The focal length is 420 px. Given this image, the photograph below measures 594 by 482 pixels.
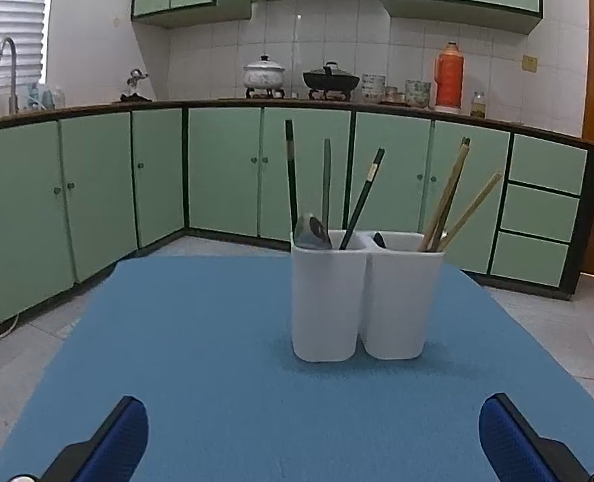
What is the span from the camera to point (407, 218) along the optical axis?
189.8 cm

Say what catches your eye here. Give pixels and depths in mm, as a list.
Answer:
- red flask (446, 75): 1690 mm
- white two-compartment utensil holder (368, 303): 407 mm

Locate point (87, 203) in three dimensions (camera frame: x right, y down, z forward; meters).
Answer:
(-0.886, -0.174, 1.589)

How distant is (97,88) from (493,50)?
225.9 cm

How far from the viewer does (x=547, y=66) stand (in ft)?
6.12

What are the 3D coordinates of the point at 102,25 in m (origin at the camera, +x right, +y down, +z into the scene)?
(-1.154, -1.302, 2.017)

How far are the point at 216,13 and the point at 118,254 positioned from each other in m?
1.57

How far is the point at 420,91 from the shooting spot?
1794mm

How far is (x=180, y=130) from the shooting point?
2166 mm

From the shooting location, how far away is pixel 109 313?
479mm

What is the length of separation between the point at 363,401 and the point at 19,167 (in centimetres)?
144.5

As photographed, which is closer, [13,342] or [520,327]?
[520,327]

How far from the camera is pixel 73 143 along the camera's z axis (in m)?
1.46

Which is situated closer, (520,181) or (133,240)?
(520,181)

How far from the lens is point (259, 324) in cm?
48.0

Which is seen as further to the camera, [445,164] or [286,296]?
[445,164]

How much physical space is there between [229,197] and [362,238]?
1863mm

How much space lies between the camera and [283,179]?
2073mm
